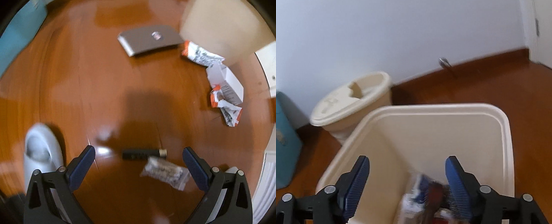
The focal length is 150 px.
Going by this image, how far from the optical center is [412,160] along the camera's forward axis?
0.33 metres

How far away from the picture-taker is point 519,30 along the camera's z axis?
0.80 metres

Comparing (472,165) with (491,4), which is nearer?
(472,165)

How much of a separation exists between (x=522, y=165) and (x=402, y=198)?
354 mm

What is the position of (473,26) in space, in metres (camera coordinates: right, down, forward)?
(0.349, -0.499, 0.753)

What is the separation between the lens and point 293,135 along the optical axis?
704mm

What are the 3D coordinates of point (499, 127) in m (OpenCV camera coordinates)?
(0.120, 0.020, 0.192)

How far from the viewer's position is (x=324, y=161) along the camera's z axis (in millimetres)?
606

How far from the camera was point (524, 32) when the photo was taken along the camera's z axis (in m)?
0.81

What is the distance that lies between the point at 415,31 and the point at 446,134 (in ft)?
2.10

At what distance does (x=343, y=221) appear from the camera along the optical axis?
5.6 centimetres

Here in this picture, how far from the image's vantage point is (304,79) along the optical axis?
680 mm

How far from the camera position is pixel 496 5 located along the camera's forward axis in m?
0.69

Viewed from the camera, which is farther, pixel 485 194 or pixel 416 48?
pixel 416 48

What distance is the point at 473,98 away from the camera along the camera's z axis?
0.68 m

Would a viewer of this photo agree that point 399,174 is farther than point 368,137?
Yes

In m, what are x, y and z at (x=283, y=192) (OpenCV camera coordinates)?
(-0.647, 0.394, 0.483)

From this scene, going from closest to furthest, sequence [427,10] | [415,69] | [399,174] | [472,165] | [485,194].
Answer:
[485,194]
[472,165]
[399,174]
[427,10]
[415,69]

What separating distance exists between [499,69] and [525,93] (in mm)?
296

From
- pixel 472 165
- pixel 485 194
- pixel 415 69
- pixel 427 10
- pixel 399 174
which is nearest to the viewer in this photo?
pixel 485 194

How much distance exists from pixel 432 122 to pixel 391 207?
0.21 metres

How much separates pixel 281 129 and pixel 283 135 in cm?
3.1

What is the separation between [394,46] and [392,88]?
0.23 metres
